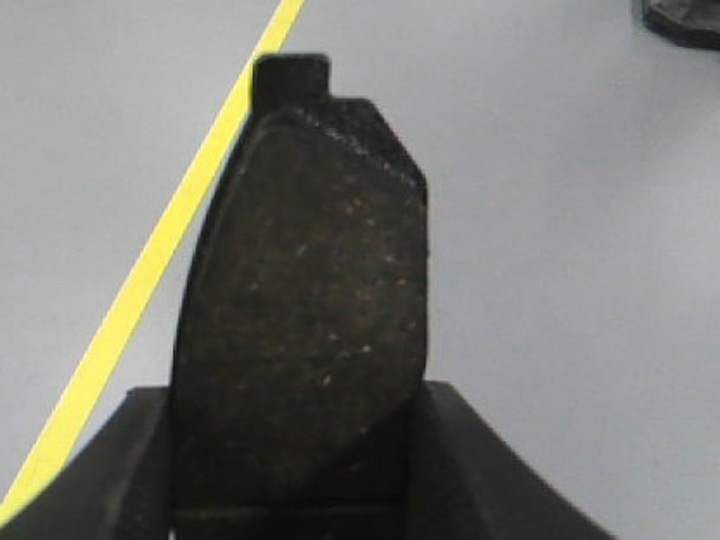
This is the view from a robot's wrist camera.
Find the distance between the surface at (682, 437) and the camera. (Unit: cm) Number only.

132.2

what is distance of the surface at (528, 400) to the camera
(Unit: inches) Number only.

53.1

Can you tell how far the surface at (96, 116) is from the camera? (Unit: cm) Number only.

179.4

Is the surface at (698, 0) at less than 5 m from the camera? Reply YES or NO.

YES

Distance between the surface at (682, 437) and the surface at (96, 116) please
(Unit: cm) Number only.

128.1

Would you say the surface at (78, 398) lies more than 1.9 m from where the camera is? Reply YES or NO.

NO

